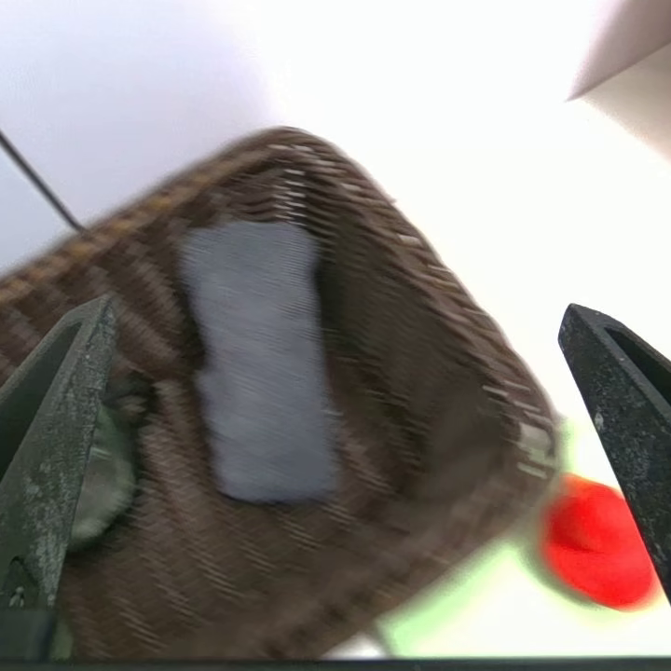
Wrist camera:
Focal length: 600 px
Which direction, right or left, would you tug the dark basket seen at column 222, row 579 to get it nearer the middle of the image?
Right

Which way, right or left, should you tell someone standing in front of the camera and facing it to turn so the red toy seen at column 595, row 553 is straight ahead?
Left

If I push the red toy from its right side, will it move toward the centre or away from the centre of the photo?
Toward the centre

